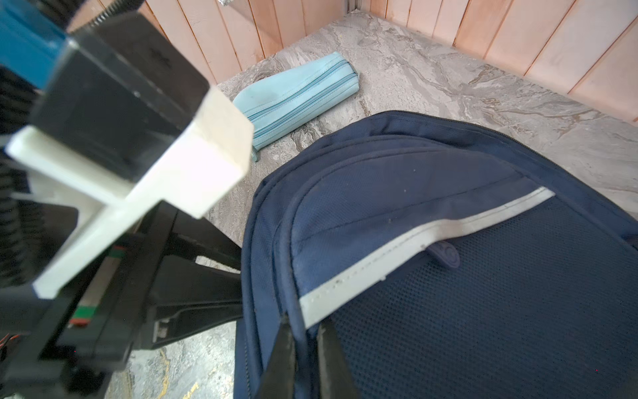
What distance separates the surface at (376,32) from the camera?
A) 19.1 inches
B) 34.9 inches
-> A
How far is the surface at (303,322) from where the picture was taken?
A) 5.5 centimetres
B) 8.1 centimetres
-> B
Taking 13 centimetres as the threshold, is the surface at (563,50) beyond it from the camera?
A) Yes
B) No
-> A
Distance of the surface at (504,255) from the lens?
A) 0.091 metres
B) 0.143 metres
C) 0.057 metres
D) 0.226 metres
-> B
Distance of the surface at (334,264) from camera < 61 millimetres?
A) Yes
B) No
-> B
